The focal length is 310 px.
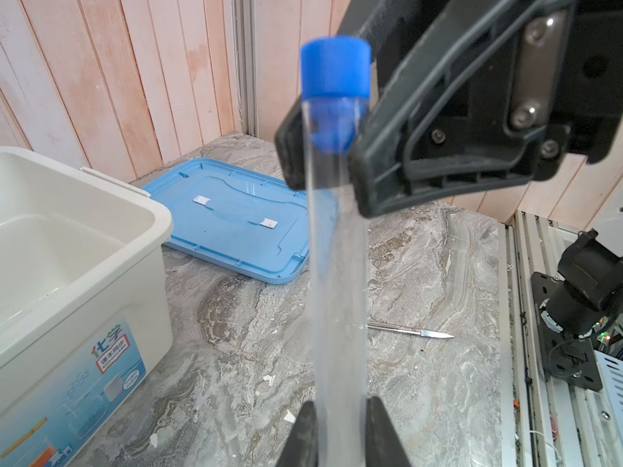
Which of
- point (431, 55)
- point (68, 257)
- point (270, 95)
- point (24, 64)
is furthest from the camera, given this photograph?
point (270, 95)

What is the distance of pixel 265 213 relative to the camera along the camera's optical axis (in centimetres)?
58.6

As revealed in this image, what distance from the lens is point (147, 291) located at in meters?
0.298

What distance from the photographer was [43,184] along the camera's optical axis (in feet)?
1.146

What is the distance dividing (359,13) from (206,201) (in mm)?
549

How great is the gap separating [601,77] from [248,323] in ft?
1.314

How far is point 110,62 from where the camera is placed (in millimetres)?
551

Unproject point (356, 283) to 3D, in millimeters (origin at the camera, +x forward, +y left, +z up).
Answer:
(75, -11, -12)

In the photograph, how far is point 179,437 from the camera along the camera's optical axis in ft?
1.029

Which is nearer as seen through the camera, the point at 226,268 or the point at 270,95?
the point at 226,268

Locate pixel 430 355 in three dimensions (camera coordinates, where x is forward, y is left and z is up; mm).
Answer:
(393, -160, -153)

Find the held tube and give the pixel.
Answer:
(339,290)

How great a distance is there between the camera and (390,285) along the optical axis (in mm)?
482

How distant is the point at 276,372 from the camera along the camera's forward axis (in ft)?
1.203

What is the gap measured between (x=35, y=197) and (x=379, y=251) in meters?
0.458

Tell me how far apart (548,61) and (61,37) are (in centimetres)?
62.1

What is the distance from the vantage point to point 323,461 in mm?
82
